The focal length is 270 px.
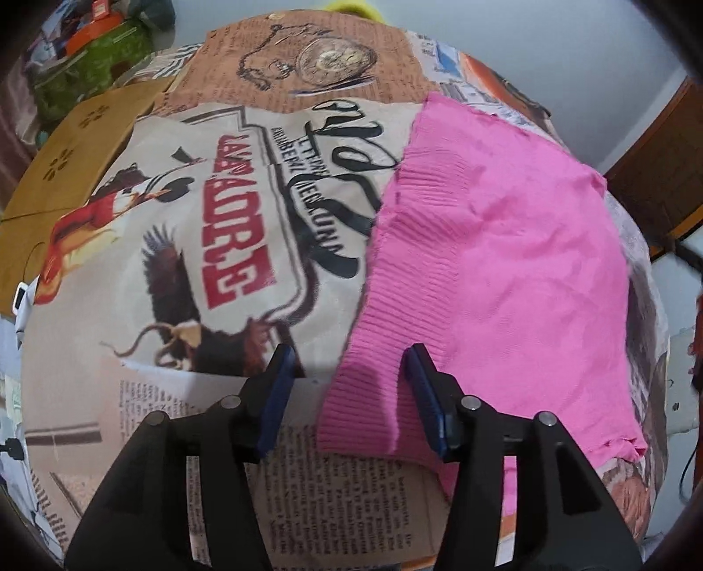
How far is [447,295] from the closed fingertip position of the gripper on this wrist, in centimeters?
5.6

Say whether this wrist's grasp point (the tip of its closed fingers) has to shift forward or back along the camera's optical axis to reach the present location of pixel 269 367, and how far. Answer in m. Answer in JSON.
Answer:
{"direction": "back", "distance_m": 0.034}

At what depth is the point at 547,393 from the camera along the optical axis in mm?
114

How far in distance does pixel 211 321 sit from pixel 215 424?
68mm

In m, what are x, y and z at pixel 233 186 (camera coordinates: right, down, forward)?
(-0.079, -0.065, 0.159)

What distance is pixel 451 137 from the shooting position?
7.87 inches

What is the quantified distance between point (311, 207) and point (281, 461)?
13.7cm

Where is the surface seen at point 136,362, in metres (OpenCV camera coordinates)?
(-0.117, 0.043, 0.107)

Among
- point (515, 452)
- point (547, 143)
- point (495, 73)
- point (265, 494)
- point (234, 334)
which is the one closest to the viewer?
point (515, 452)

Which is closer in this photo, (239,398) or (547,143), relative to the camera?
(239,398)

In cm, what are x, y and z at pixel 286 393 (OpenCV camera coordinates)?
(-2.6, 4.3, 9.6)

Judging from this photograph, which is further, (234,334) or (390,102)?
(390,102)

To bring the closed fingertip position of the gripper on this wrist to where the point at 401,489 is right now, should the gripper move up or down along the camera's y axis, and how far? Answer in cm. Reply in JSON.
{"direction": "down", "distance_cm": 5.5}

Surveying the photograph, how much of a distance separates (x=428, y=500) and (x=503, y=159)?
258mm

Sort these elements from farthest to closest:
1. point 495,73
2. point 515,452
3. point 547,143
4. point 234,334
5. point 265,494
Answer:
point 495,73, point 547,143, point 234,334, point 265,494, point 515,452

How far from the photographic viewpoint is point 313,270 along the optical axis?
134 millimetres

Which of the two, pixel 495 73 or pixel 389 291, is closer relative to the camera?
pixel 389 291

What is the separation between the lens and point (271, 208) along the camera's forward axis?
0.156 meters

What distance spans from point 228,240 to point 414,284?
10.3 centimetres

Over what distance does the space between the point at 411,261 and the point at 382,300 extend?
1.11 inches

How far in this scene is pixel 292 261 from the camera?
0.134 meters

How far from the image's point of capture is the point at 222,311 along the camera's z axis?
122 millimetres

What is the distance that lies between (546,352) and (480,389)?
0.054 meters

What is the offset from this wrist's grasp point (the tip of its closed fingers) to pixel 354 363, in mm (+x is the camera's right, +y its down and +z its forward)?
(1, 0, -18)

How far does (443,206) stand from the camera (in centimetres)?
15.1

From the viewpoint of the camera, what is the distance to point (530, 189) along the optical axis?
0.185m

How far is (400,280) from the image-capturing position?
13.0 centimetres
